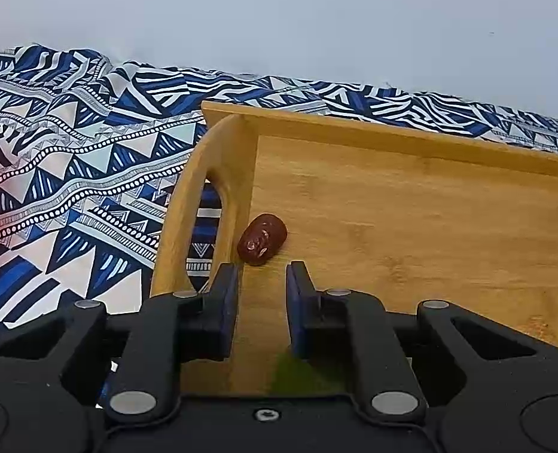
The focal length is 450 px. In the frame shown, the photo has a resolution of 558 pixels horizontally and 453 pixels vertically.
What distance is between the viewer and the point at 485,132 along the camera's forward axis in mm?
408

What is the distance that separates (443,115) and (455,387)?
1.335ft

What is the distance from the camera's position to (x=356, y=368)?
7.6 cm

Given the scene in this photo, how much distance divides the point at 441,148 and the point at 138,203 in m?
0.218

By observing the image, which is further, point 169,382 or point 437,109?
point 437,109

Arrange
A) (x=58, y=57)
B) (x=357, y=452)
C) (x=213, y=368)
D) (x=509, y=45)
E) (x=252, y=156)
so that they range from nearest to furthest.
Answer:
(x=357, y=452)
(x=213, y=368)
(x=252, y=156)
(x=58, y=57)
(x=509, y=45)

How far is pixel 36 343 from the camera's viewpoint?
8.2cm

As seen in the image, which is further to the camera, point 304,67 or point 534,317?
point 304,67

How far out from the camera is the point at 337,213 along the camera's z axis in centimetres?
26.2

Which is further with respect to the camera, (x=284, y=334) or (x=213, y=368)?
(x=284, y=334)

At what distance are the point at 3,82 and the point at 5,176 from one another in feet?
0.604

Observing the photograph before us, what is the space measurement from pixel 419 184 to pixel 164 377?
10.13 inches

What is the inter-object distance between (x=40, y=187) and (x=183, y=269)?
5.74 inches

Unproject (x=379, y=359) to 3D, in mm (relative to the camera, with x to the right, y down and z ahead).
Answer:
(18, 25, 78)

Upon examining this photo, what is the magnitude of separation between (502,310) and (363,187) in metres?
0.118

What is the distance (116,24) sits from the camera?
422 mm

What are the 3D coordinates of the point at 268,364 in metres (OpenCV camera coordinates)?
(-0.004, 0.059, 0.185)

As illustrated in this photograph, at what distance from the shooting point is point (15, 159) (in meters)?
0.279

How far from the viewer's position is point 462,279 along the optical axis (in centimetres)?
23.5

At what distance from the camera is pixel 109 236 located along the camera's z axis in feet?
0.767

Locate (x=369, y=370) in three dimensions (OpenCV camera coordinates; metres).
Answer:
(0.016, 0.025, 0.074)

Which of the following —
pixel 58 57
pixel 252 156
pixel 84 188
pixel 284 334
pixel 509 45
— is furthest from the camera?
pixel 509 45

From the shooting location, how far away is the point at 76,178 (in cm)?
26.4
